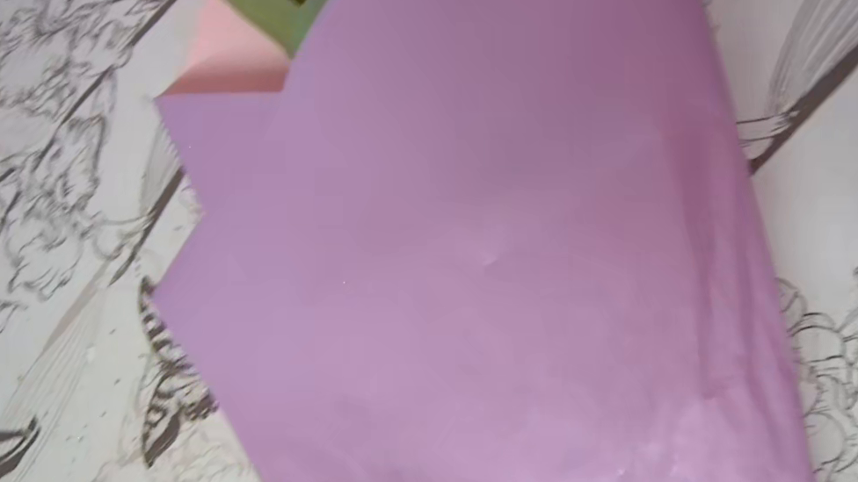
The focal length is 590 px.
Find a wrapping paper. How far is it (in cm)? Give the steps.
Pixel: (490, 349)
Opposite edges: (235, 432), (777, 297)
Size in the image = √((777 − 235)² + (432 − 297)²) = 559 px
Actual size ≈ 23.3 cm
Distance from the camera = focal length × actual size ÷ size in the image = 590 × 23.3 ÷ 559 = 24.6 cm
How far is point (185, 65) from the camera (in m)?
0.312
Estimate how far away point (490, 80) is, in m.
0.218
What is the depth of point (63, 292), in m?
0.329
